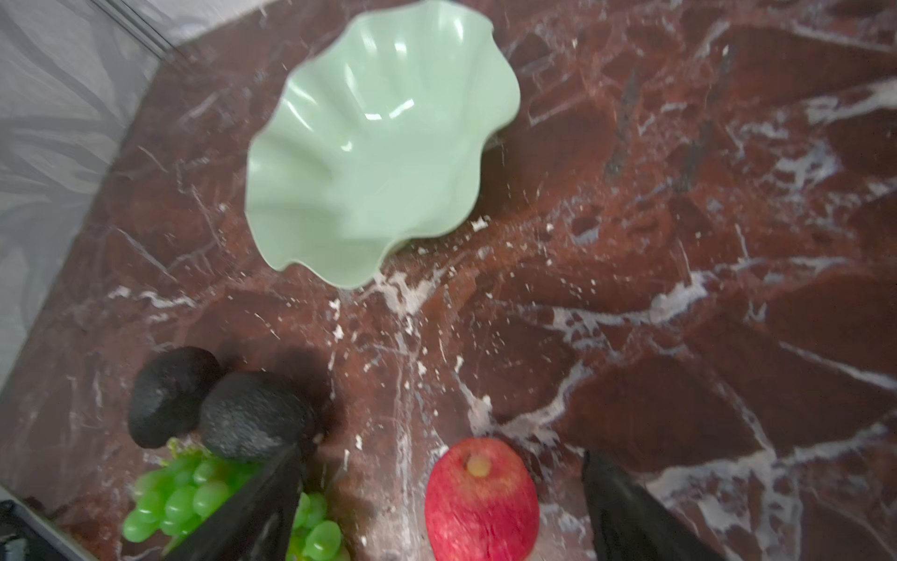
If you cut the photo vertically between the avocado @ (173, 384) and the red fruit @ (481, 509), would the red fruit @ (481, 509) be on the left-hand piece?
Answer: no
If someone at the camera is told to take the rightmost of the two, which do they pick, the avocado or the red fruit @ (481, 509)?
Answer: the red fruit
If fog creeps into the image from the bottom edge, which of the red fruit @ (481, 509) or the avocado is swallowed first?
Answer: the red fruit
